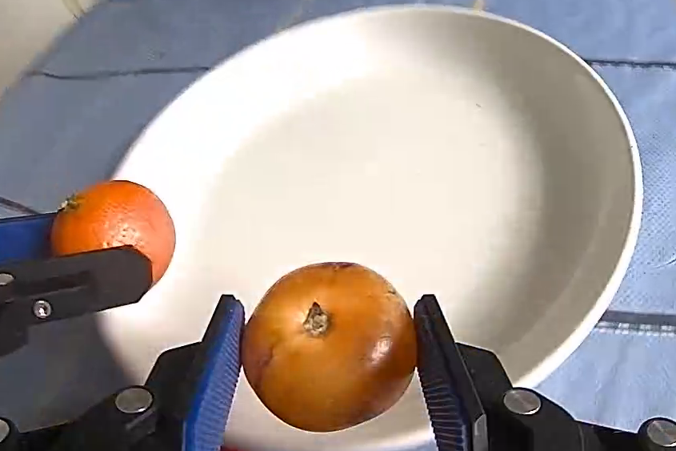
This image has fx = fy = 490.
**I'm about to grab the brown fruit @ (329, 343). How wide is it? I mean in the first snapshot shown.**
0.043 m

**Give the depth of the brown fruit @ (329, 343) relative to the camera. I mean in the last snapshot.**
0.110 m

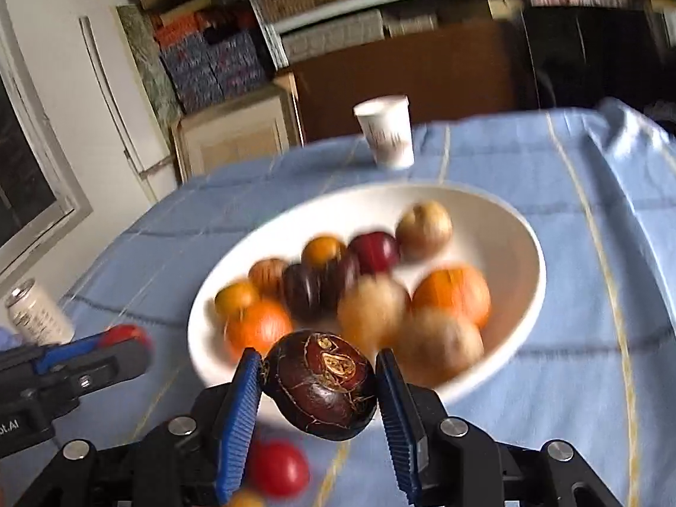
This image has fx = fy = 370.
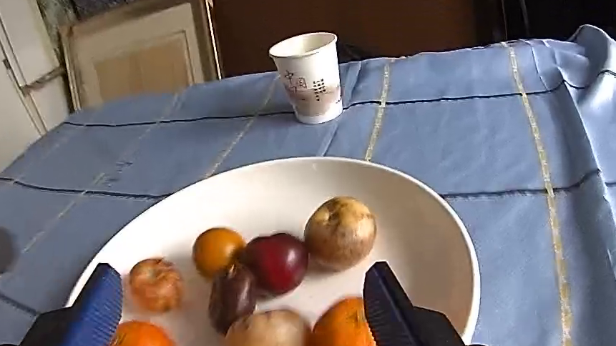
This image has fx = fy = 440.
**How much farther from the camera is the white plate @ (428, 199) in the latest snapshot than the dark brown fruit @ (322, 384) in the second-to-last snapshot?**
0.158 m

